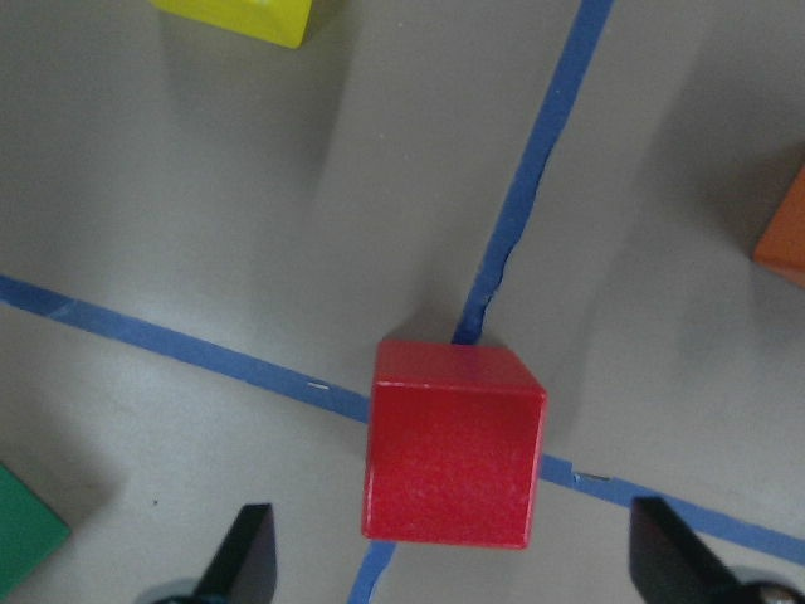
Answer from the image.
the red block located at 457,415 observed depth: 6 inches
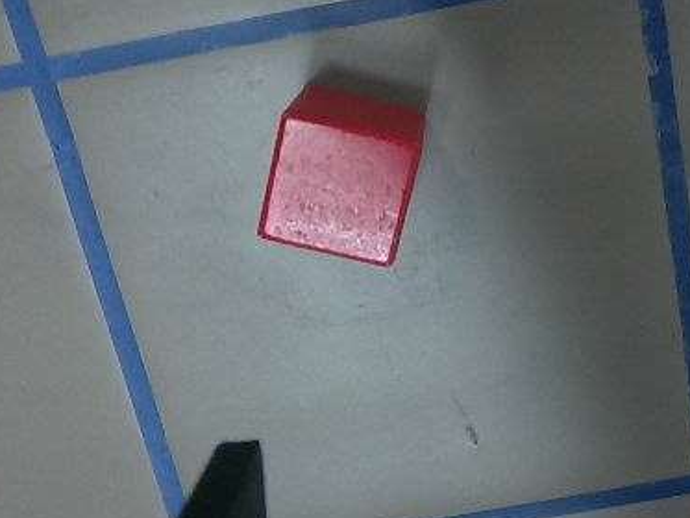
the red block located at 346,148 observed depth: 11 inches
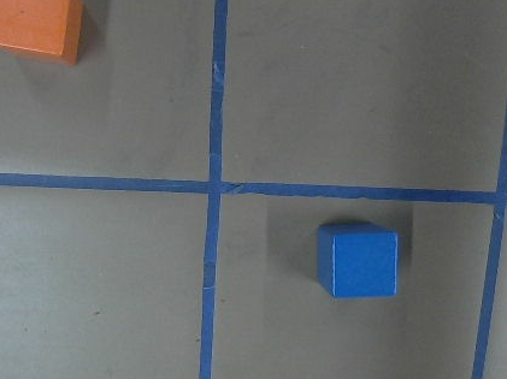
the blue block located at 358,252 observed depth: 16 inches
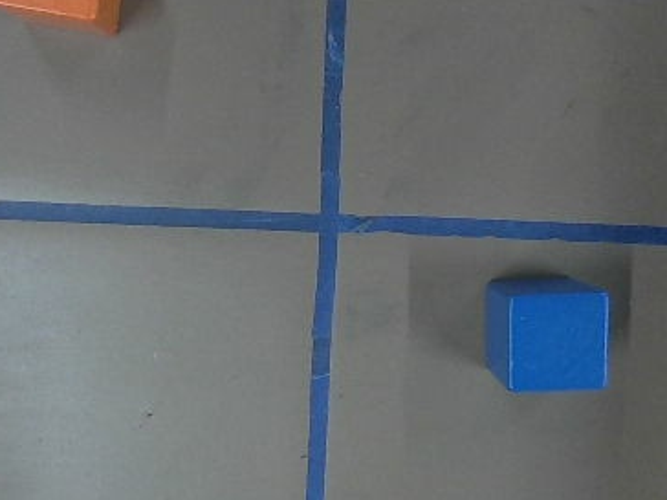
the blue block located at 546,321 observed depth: 16 inches
